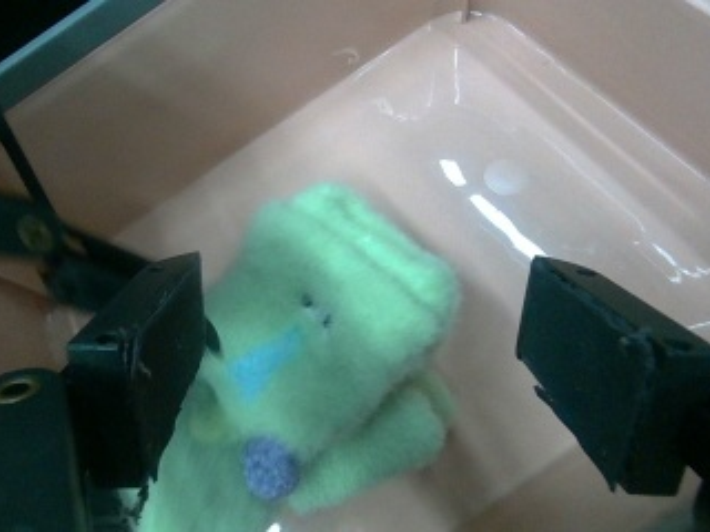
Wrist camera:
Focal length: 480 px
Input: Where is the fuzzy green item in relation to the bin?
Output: The fuzzy green item is lying inside the bin, on its bottom.
Input: Checking: how far is the point located at column 333, row 333 from my camera right now, in mm?
Output: 138 millimeters.
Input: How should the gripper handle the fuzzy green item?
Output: It should close gently around the soft fabric and lift slowly, so as not to tear or snag it.
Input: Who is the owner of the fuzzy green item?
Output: The photo cannot tell.
